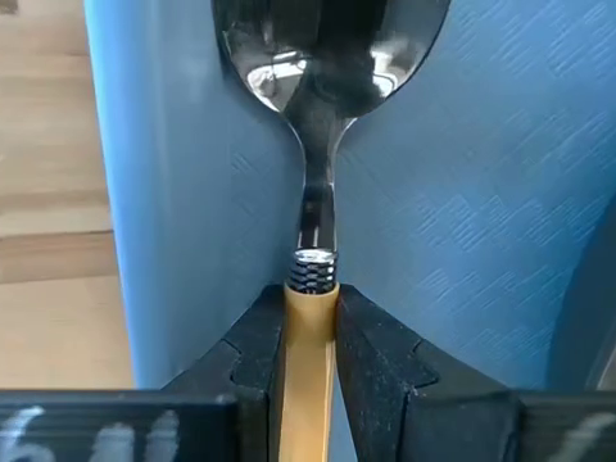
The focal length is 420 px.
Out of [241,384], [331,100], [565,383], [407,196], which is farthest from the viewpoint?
[565,383]

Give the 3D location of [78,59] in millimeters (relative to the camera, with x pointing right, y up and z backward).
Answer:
(-44, 33, -76)

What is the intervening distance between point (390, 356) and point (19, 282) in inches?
3.37

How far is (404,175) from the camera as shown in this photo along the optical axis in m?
0.101

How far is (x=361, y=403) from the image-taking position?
3.15 inches

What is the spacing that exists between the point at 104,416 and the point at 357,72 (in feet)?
0.230

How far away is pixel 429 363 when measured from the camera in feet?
0.221

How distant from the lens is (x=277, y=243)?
10.1 cm

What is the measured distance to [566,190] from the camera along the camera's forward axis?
0.115m

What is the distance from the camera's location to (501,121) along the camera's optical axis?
10.1 centimetres

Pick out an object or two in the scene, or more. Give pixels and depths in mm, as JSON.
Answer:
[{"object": "spoon", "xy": [330, 51], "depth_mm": 77}]

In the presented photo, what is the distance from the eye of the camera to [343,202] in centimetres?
10.0

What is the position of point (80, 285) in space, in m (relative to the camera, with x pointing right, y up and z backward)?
(-0.056, -0.013, -0.097)

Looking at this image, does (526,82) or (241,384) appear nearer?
(241,384)

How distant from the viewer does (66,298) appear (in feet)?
0.320

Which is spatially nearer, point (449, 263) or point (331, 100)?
point (331, 100)

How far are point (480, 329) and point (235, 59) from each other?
0.110 m

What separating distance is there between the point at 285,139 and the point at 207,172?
18 mm
